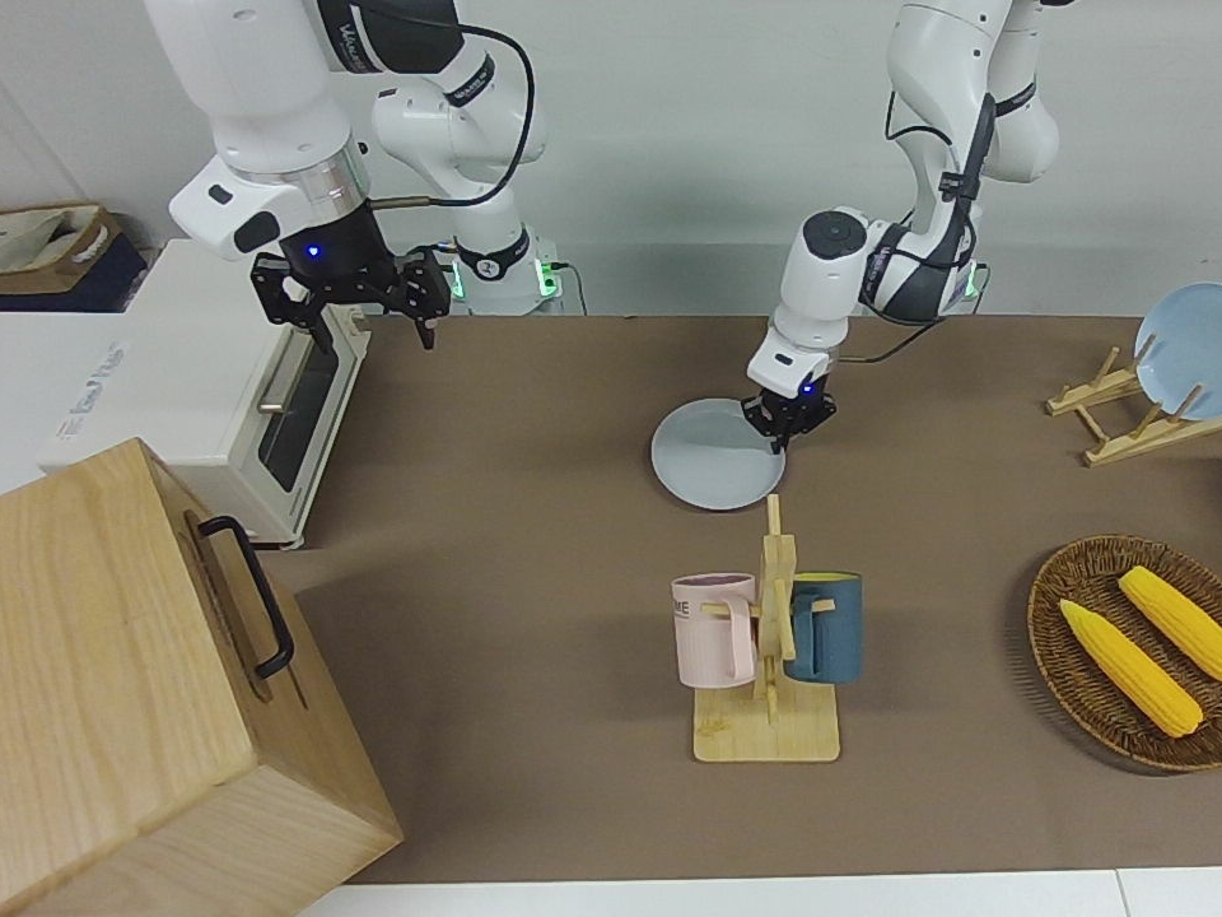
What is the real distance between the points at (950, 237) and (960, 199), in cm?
4.1
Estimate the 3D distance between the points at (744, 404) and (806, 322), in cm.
18.0
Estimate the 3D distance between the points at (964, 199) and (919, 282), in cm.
10.0
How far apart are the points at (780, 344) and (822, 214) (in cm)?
15.4
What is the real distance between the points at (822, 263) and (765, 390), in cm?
22.2
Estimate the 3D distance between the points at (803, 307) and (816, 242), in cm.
7.4
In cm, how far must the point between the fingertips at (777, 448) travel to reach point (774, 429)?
5.6
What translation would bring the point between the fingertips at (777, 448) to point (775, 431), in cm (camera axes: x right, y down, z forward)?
-0.5, -2.3, -5.1
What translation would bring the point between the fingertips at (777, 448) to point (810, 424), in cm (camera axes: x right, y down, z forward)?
4.2, -3.2, -4.5
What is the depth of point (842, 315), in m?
0.871
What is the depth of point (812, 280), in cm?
83.2
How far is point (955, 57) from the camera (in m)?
0.814
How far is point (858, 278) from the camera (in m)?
0.844
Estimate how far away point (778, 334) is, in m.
0.911
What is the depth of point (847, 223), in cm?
83.2
